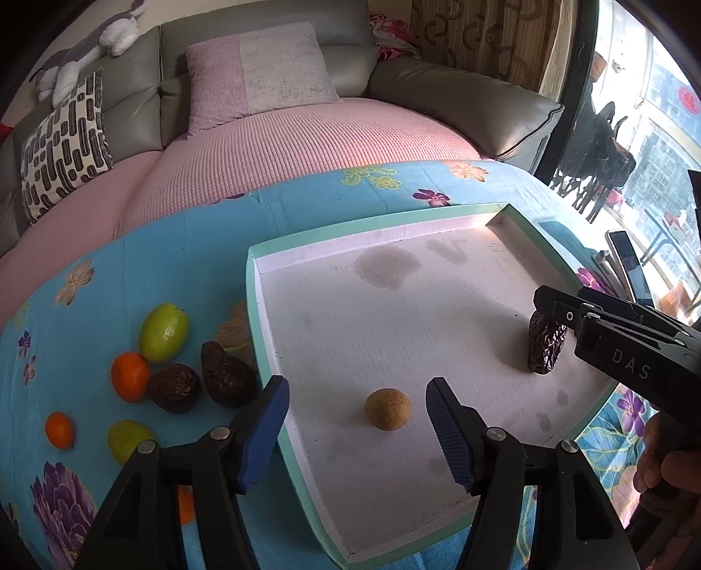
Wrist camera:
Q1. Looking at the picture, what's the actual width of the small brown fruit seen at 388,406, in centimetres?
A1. 2.7 centimetres

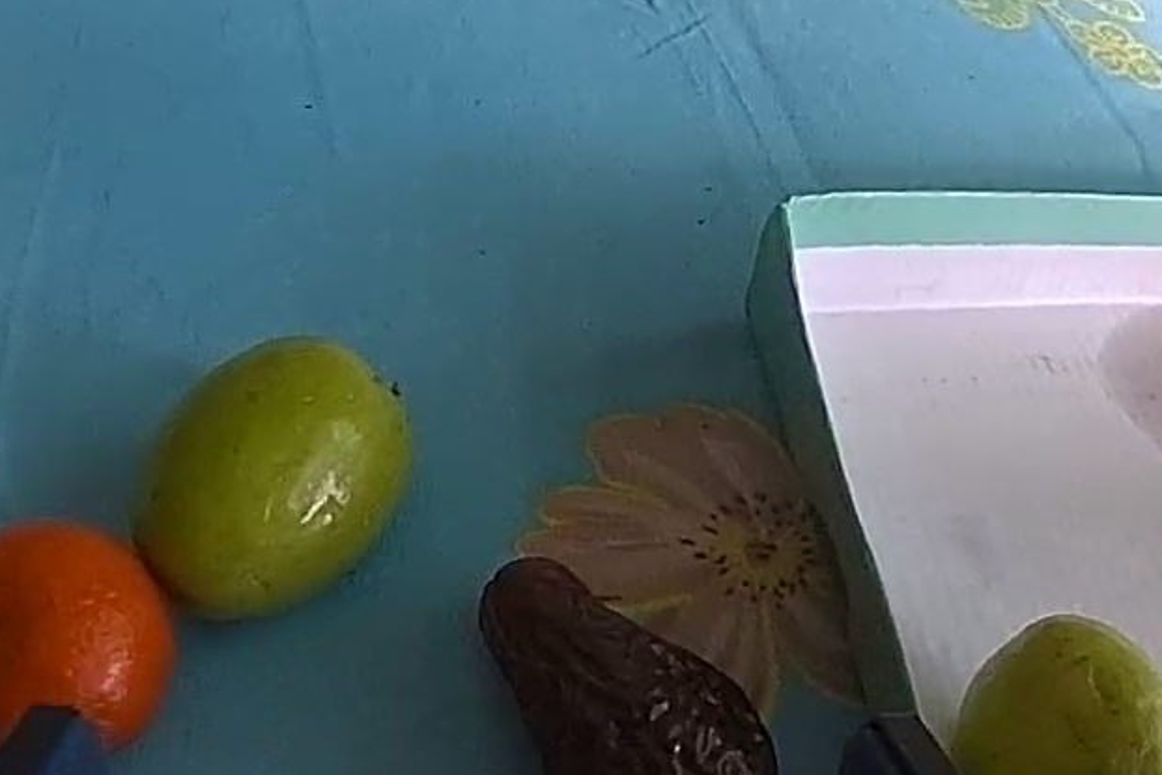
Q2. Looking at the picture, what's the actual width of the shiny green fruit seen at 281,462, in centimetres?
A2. 4.8 centimetres

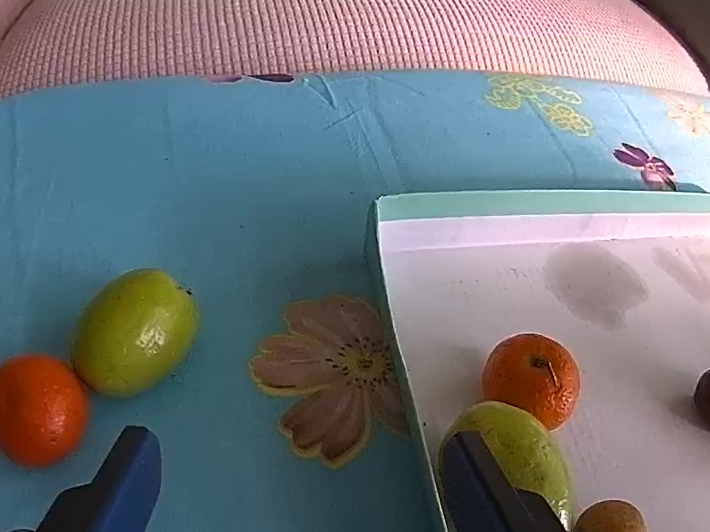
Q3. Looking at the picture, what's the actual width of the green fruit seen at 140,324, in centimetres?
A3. 4.8 centimetres

